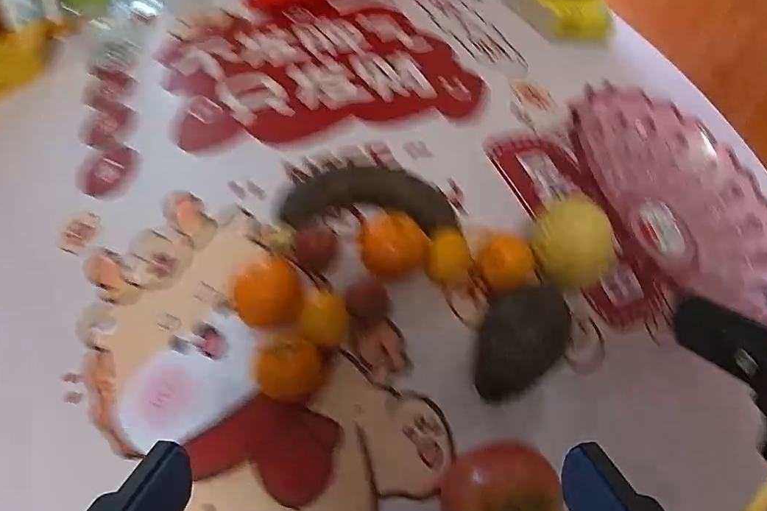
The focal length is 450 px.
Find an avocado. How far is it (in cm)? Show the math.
Location: (522, 336)
Edge pixels: (522, 288), (522, 392)
Span in the image = 392 - 288 = 104 px
True span ≈ 6.3 cm
Distance = focal length · true span / span in the image = 450 · 6.3 / 104 = 27.3 cm
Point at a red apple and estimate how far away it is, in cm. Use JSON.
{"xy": [498, 493], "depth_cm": 20.3}
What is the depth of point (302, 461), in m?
0.25
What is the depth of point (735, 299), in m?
0.31
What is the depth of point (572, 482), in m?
0.10
